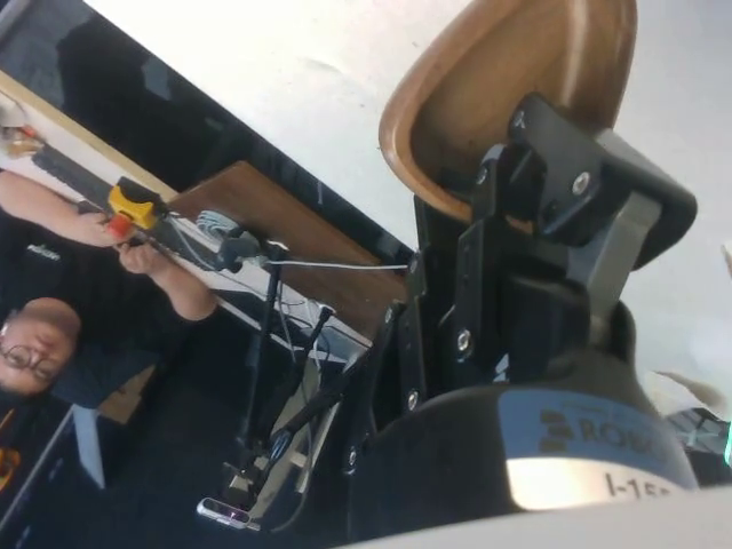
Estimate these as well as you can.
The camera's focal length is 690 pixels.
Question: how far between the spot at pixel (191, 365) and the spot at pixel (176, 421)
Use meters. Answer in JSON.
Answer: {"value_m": 0.30}

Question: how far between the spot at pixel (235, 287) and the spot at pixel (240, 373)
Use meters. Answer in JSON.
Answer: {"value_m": 1.77}

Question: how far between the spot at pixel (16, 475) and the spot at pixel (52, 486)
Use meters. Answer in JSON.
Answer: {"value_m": 0.43}

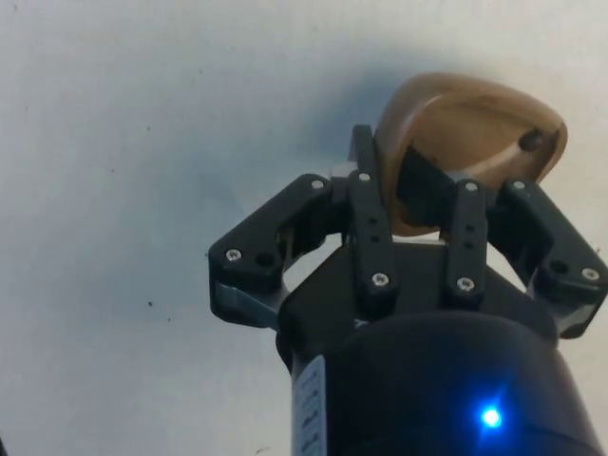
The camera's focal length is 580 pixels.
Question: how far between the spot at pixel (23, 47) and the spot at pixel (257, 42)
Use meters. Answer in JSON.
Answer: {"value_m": 0.12}

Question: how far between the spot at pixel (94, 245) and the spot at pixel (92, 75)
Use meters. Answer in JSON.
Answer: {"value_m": 0.12}

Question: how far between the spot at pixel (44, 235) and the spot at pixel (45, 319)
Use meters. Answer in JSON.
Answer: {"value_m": 0.08}

